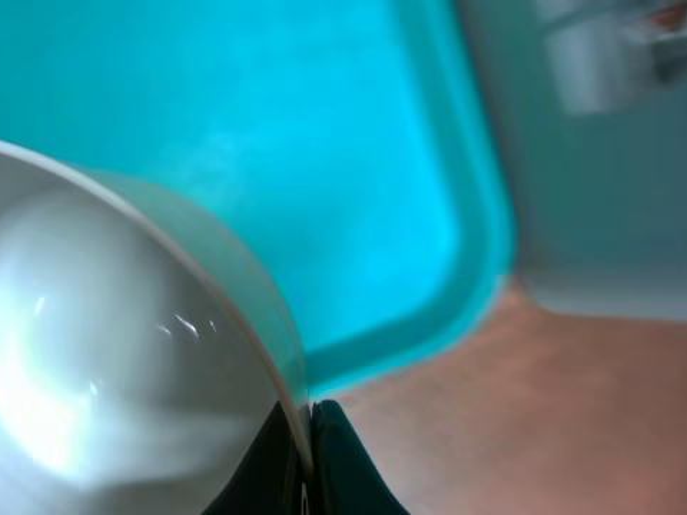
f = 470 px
### Am I right that the spot at pixel (10,248) is closer to the camera than the spot at pixel (568,89), or not?
[A] No [B] Yes
B

### Am I right that the spot at pixel (359,276) is closer to the camera than the spot at pixel (264,402), or not?
[A] No [B] Yes
A

### Am I right that the spot at pixel (166,421) is closer to the camera than the spot at pixel (405,95), or not?
[A] No [B] Yes
B

### How much distance separates the camera from the spot at pixel (570,208)?
[A] 61.2 centimetres [B] 9.4 centimetres [C] 17.5 centimetres [D] 32.7 centimetres
C

